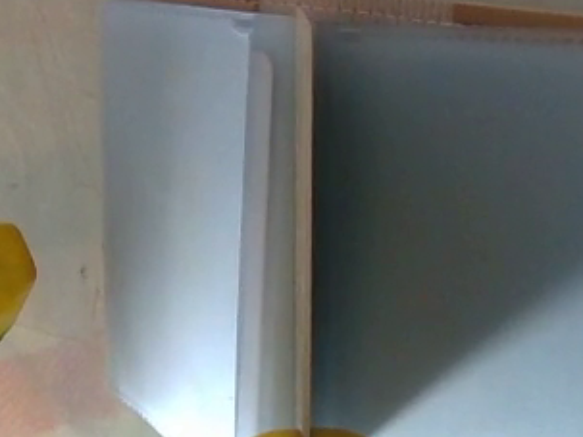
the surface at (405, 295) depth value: 11.4 centimetres
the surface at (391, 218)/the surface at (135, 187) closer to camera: the surface at (391, 218)
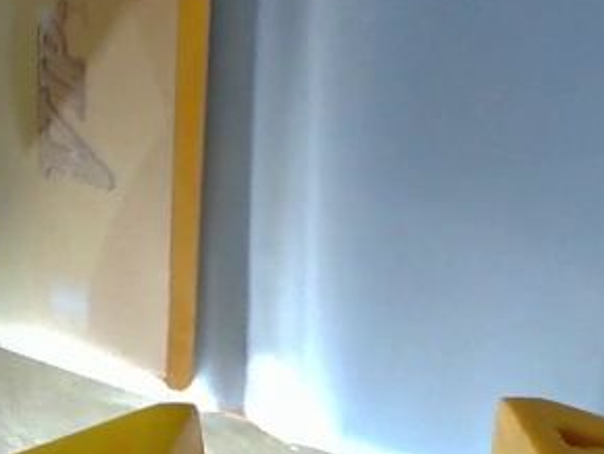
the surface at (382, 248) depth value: 12.3 centimetres
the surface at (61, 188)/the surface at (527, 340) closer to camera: the surface at (527, 340)
